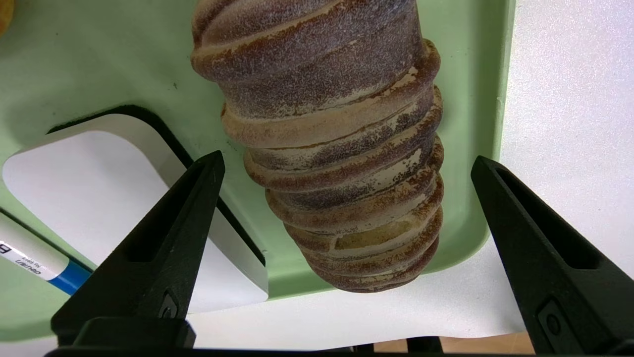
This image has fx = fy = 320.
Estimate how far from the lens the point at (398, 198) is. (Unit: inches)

Looks like 4.1 in.

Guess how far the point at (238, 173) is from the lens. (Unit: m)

Around 0.152 m.

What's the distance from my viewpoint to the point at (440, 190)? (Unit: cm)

Looks like 11.7 cm.

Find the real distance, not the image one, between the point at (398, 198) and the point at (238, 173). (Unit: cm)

Roughly 8.0 cm.

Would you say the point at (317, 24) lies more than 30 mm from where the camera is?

Yes.

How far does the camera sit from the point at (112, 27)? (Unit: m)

Around 0.106 m.

